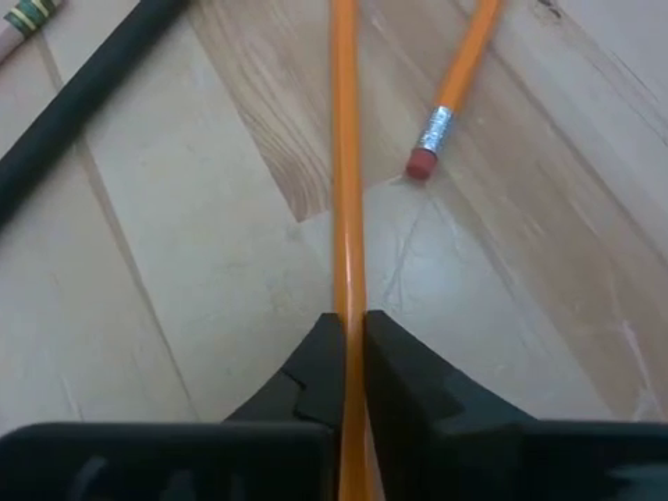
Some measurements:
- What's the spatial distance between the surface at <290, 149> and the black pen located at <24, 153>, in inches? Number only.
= 2.7
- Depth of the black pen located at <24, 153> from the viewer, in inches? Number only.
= 4.5
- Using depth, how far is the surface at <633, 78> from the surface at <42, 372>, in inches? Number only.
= 6.8
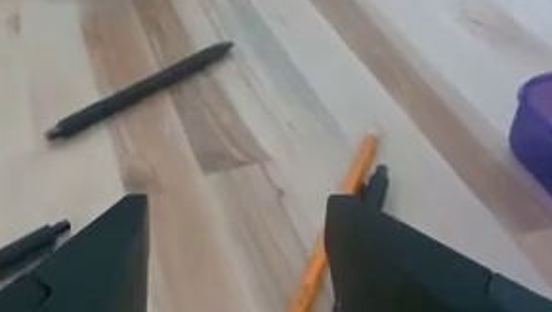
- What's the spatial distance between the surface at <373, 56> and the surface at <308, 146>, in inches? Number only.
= 4.1
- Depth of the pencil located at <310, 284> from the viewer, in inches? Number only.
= 11.4
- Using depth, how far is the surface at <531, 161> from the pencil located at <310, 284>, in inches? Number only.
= 5.7
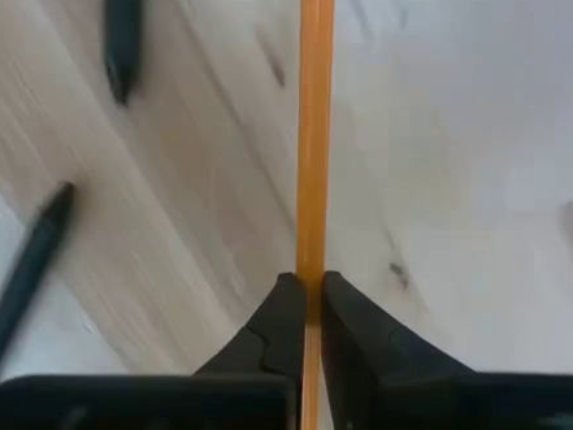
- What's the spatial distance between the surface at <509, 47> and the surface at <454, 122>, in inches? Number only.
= 0.9
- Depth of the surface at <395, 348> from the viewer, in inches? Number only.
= 2.6
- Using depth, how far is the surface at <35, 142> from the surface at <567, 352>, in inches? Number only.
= 7.4
